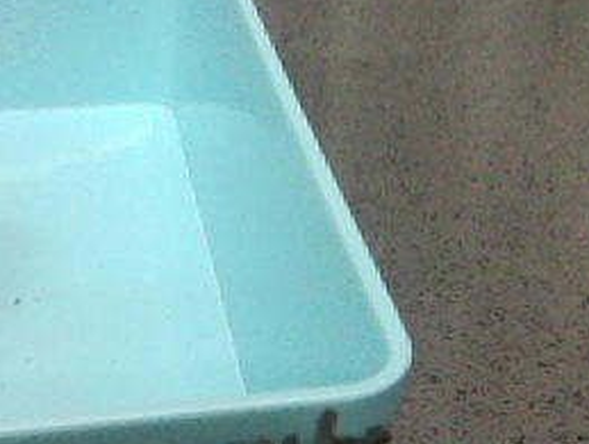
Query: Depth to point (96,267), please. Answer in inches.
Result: Roughly 15.4 inches.
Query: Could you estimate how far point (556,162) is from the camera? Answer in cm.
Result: 47.7 centimeters, roughly.
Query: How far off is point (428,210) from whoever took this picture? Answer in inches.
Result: The depth is 17.3 inches.
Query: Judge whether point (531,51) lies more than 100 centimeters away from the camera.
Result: No.
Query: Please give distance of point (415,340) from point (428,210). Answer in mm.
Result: 84 millimeters or so.
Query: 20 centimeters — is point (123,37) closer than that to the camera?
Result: No.
